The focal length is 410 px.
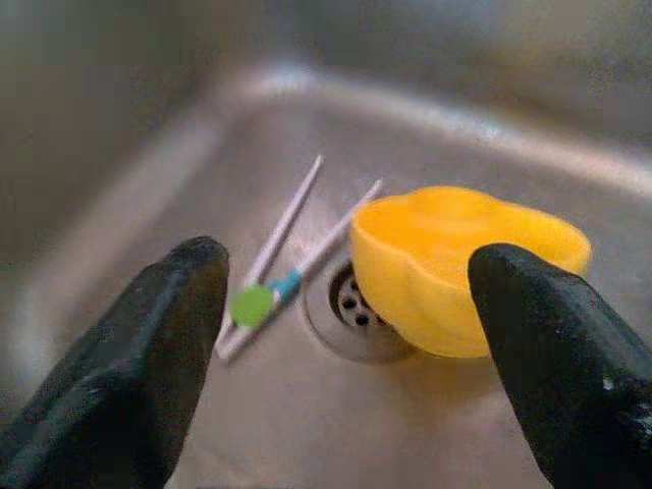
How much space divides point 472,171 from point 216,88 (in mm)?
203

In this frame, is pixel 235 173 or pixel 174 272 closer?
pixel 174 272

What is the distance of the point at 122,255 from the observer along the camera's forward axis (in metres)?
0.278

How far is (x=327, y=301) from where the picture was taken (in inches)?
10.37

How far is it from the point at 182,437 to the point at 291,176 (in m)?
0.252

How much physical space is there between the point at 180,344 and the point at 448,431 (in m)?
0.195

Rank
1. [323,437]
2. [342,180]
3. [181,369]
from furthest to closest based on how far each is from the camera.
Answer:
[342,180]
[323,437]
[181,369]

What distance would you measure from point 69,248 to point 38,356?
0.068 meters

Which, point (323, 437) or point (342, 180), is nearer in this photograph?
point (323, 437)

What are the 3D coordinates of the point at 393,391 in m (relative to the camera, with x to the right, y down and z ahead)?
(0.040, 0.090, 0.231)

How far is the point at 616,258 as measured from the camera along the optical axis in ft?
0.798

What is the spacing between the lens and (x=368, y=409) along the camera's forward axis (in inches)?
8.98

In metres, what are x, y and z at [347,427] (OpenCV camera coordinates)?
(0.013, 0.107, 0.224)

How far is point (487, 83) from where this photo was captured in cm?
24.5

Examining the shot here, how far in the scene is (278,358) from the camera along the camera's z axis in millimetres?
247

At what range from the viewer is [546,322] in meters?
0.069

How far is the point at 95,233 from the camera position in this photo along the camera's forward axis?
0.894 feet

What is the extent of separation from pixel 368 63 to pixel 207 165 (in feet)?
0.471

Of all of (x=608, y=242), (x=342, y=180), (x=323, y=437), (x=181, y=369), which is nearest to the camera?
(x=181, y=369)

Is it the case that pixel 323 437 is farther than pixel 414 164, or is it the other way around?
pixel 414 164

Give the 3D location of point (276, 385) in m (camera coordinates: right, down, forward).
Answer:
(-0.029, 0.089, 0.239)

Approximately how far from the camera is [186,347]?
0.071 metres

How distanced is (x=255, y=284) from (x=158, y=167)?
4.71 inches
